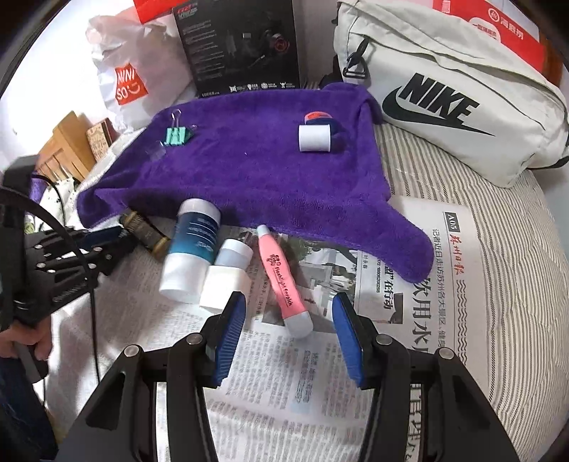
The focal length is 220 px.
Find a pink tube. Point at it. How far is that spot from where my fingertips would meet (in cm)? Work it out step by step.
Where the fingertips would meet: pixel (291, 301), depth ~ 12.9 cm
Pink tube: pixel (283, 281), depth ~ 14.0 cm
Forward = object depth - fingertip depth = 14.0 - 12.9 = 1.1 cm
Right of the fingertips ~ -0.5 cm
Down from the fingertips ~ -1.1 cm
Total distance = sqrt(forward**2 + right**2 + down**2) = sqrt(1.1**2 + (-0.5)**2 + (-1.1)**2) = 1.6 cm
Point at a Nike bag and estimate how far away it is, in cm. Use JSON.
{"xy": [448, 96], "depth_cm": 14.9}
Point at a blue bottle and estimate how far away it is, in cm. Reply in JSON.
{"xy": [192, 249], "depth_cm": 13.6}
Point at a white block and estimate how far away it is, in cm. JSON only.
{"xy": [224, 286], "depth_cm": 12.7}
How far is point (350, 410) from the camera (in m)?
0.10
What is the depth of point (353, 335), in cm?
8.0
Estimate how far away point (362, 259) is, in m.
0.15
